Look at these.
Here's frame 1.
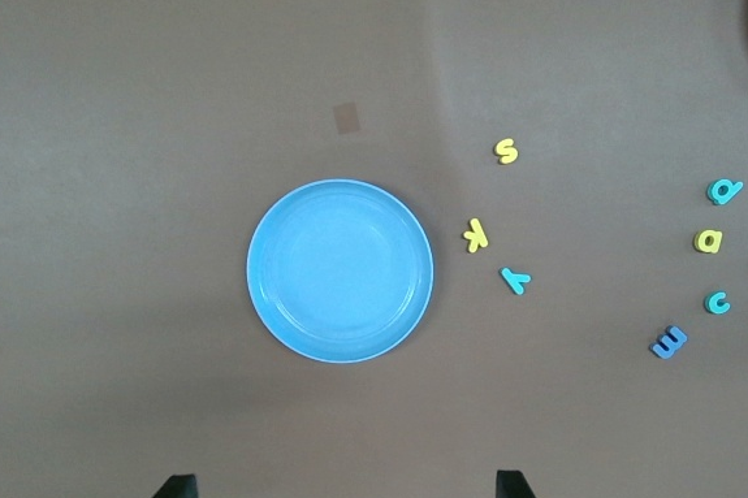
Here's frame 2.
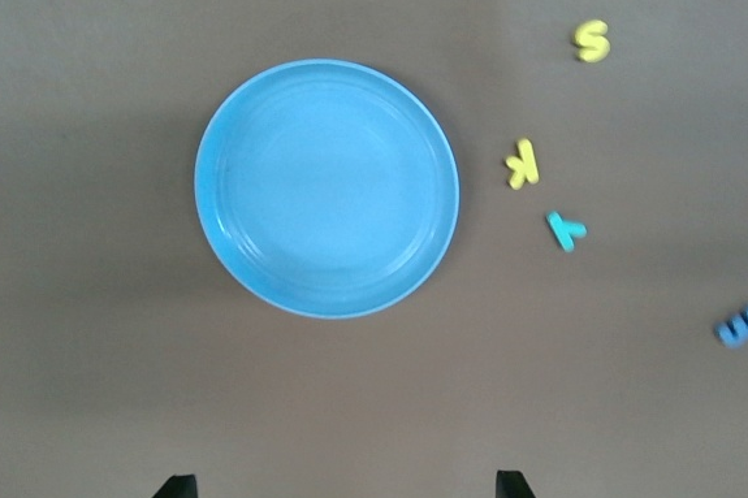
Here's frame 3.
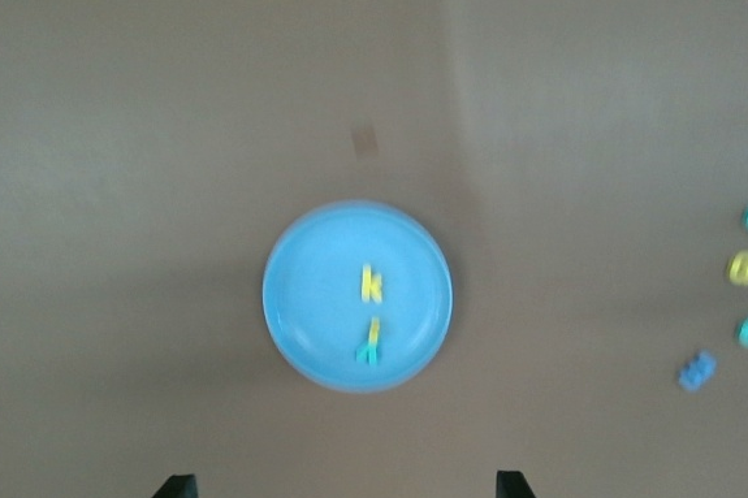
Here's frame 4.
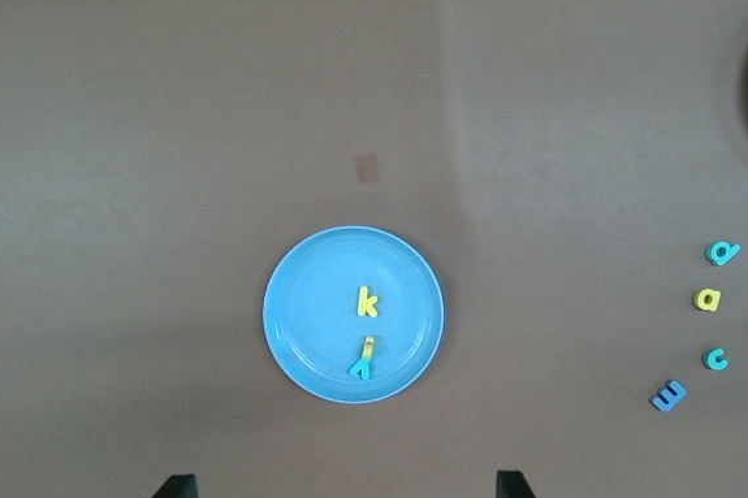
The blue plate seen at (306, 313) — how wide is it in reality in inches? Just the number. 7.8
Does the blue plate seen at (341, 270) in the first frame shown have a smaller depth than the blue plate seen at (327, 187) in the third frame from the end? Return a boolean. False
